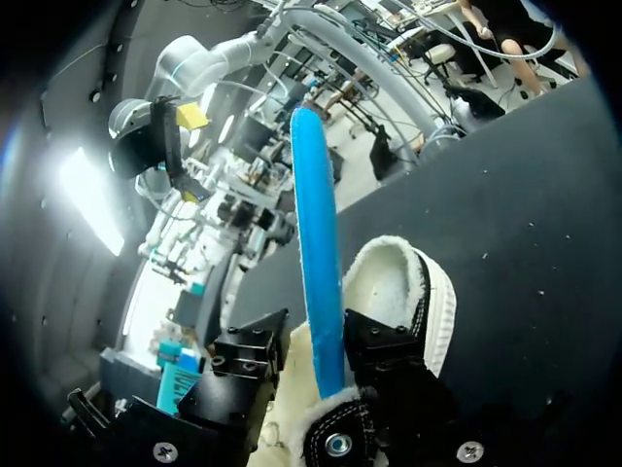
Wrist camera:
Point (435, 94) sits 1397 mm from the camera.
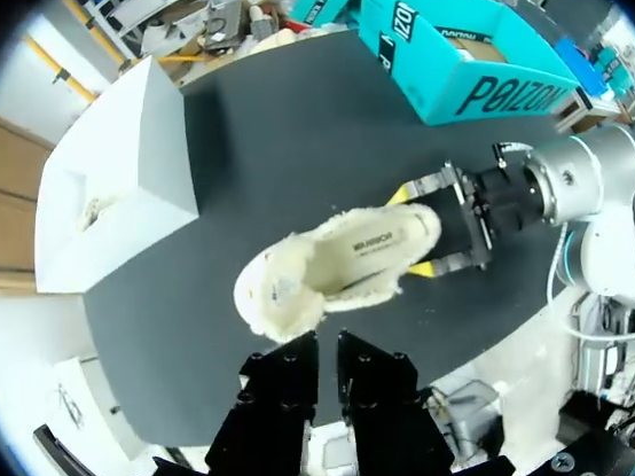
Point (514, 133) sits 331 mm from the camera.
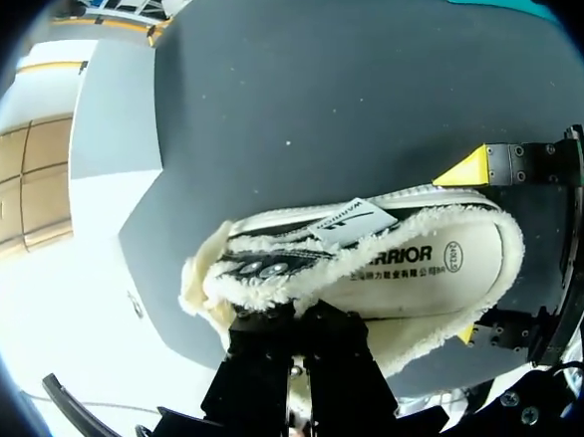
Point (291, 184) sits 161 mm from the camera.
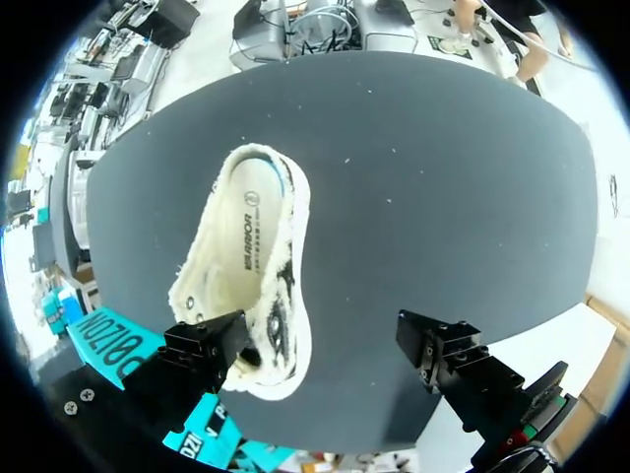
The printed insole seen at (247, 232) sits 167 mm from the camera.
